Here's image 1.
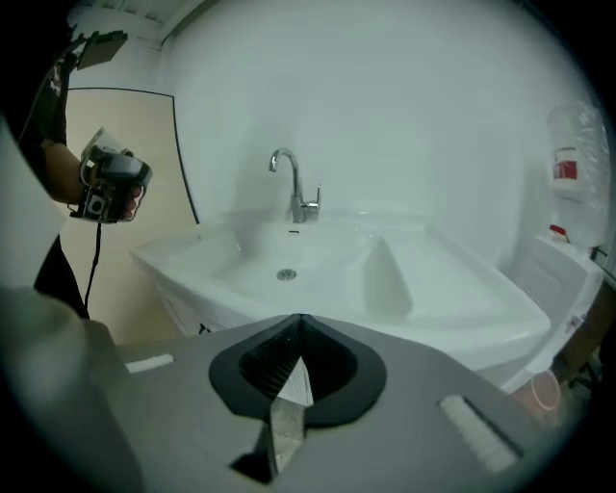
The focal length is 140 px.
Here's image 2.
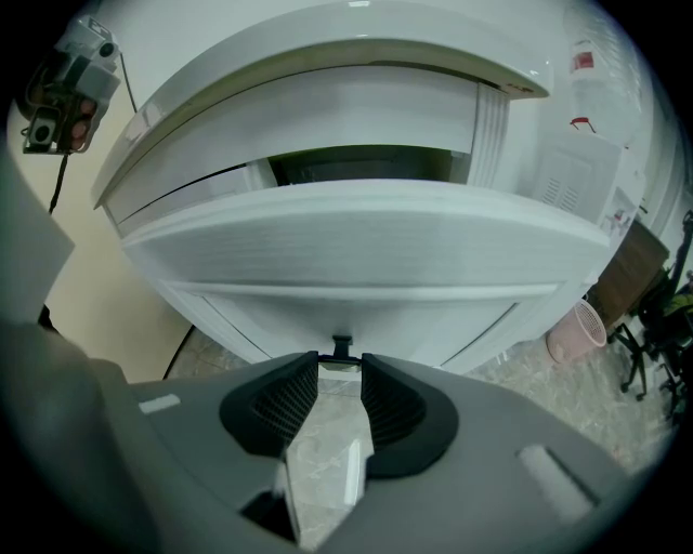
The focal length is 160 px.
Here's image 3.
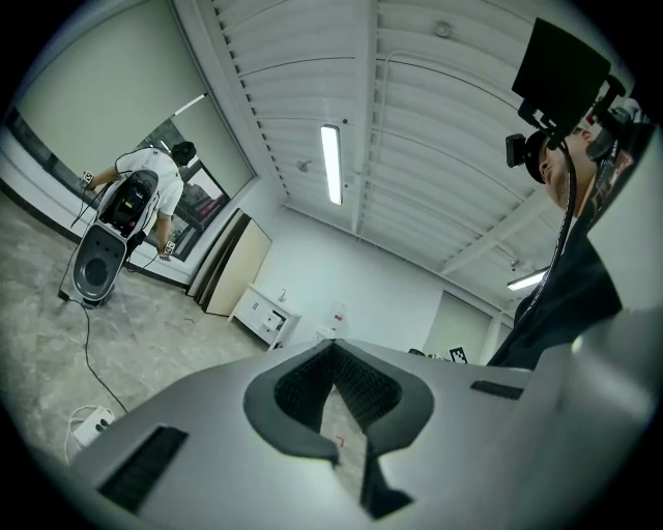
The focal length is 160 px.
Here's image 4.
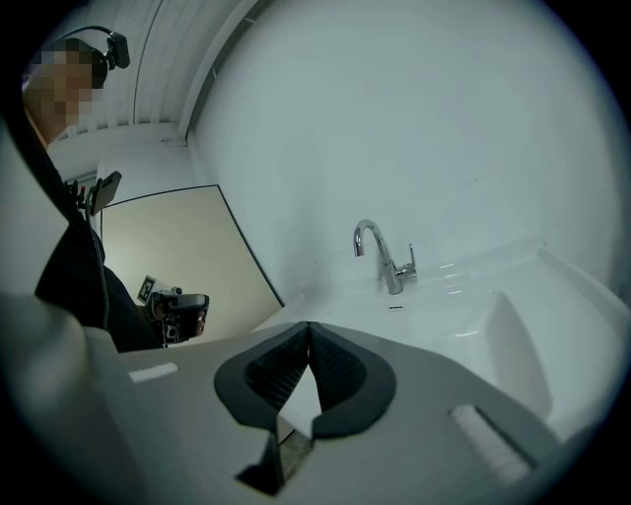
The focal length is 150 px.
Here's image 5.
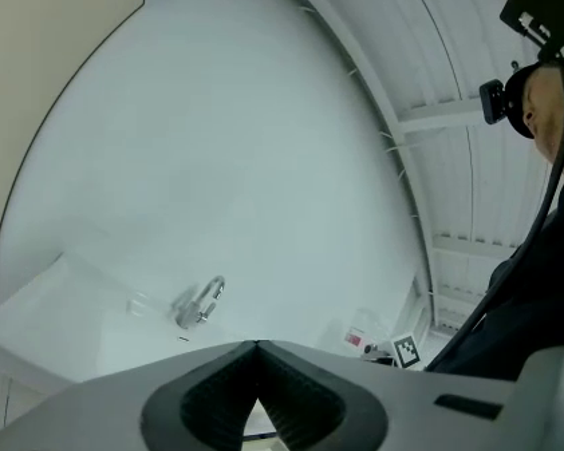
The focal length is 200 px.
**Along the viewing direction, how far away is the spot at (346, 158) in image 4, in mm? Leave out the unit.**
493

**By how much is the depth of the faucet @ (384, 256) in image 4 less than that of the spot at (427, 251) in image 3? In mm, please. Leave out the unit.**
2347

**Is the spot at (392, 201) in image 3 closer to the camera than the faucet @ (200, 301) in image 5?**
nope

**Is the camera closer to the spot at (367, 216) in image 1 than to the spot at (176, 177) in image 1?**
yep

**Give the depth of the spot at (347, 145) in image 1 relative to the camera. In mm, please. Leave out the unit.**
467

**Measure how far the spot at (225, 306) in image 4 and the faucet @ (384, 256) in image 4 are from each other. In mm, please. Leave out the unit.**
874

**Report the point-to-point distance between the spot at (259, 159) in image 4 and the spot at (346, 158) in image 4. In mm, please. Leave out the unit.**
523

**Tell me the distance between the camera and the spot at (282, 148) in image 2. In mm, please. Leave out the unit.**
167

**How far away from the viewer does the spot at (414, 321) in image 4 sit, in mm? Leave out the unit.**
352

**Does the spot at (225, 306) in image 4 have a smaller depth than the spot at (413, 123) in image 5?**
yep

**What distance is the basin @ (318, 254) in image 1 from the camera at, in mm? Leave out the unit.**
505

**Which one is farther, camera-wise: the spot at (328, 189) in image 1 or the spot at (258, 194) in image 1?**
spot at (258, 194) in image 1

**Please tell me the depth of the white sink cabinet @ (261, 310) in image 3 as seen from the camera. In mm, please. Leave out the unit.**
2566

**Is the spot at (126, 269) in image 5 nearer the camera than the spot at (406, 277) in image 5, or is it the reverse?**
spot at (126, 269) in image 5

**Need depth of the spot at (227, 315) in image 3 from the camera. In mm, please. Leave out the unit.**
2650

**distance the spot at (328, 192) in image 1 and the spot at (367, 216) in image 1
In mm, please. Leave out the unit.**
178

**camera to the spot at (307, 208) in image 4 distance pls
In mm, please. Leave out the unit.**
666

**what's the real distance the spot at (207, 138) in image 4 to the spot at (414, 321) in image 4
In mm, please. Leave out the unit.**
1952

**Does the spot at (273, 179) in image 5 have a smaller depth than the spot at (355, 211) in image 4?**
nope

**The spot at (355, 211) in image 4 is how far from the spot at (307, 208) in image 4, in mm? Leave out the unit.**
227

